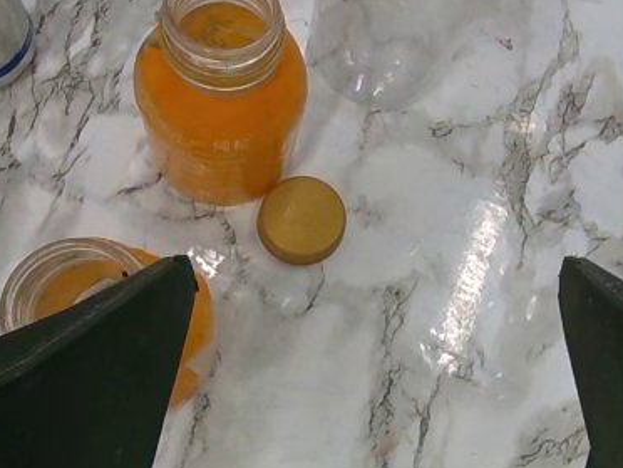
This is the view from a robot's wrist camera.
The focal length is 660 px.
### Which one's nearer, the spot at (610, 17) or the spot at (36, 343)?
The spot at (36, 343).

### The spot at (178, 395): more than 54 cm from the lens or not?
no

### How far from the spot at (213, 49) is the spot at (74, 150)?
Around 12.9 cm.

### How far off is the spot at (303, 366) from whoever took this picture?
29.5 cm or so.

